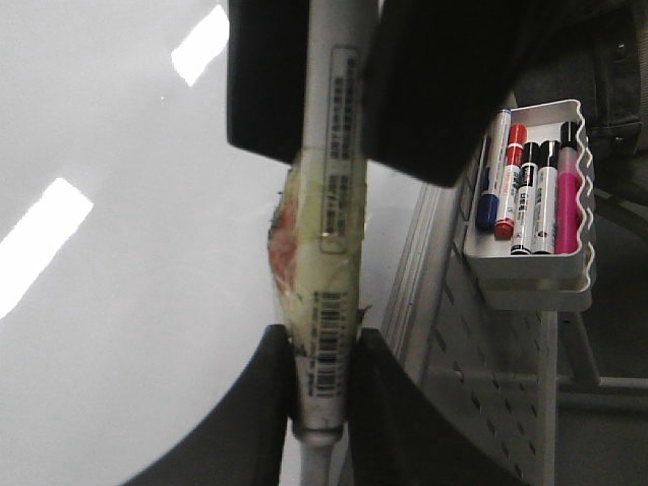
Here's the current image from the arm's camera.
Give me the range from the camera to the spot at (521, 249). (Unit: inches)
approx. 15.4 in
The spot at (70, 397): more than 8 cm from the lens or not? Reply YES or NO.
YES
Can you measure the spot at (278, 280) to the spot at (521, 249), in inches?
approx. 13.1 in
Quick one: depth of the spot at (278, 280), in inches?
approx. 4.0 in
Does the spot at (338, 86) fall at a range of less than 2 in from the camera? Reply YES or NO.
NO
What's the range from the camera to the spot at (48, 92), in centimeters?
approx. 22.7 cm
